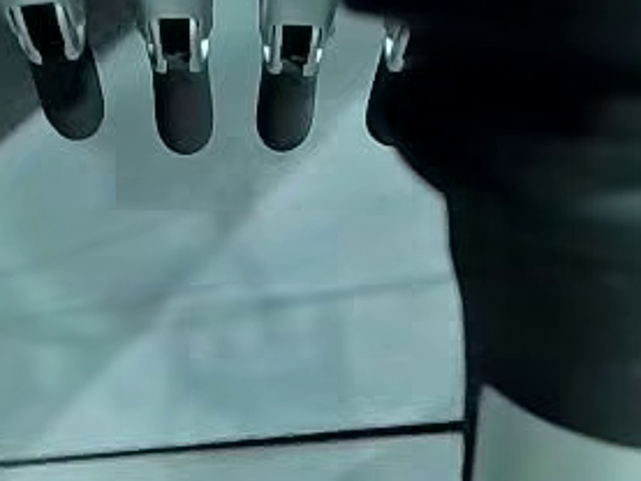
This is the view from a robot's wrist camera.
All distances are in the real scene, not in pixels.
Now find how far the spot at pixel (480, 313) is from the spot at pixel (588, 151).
about 27 millimetres
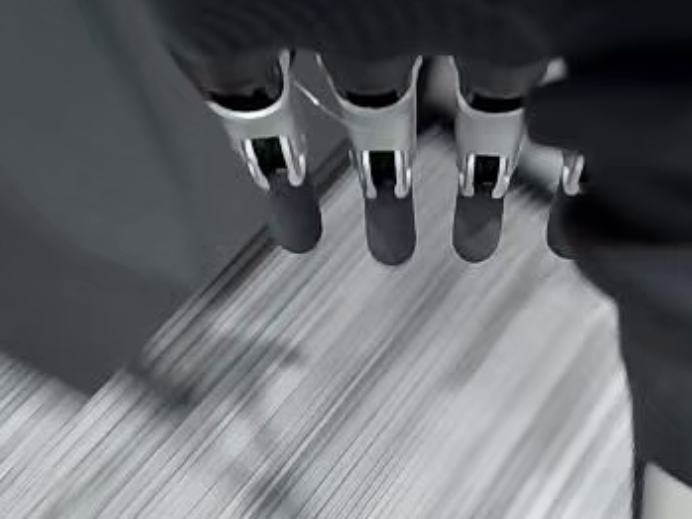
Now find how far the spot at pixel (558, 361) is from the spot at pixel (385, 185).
about 567 millimetres
